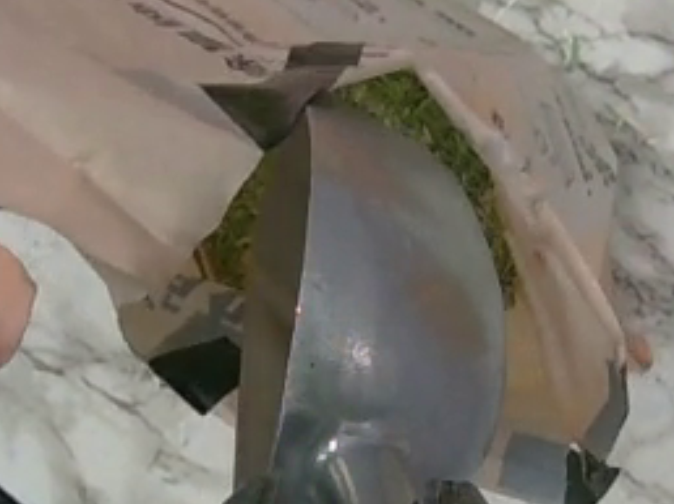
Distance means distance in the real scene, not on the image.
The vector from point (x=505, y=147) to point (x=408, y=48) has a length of 3.3cm.
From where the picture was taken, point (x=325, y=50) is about 22.4cm away.
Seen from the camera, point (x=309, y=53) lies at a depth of 22.3cm.
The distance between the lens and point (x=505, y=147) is 21.7cm.
